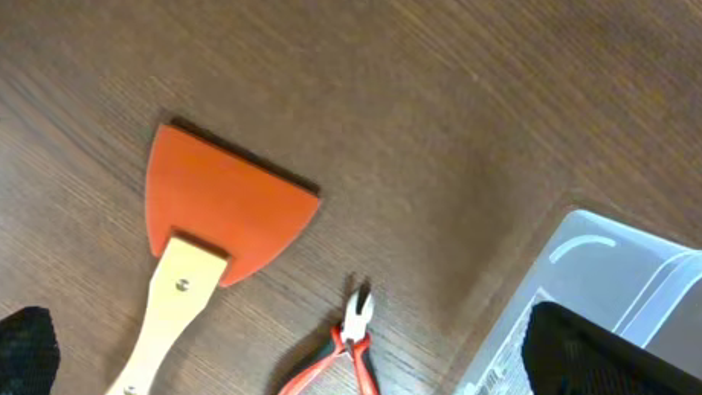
Suppose someone rolled the red-handled pliers located at column 348, row 343 directly at the orange scraper located at column 229, row 211. Would it head toward the right or left of the photo? Left
Leave the leftmost of the two items and take the other. Which one gets taken, the red-handled pliers located at column 348, row 343 or the orange scraper located at column 229, row 211? The red-handled pliers
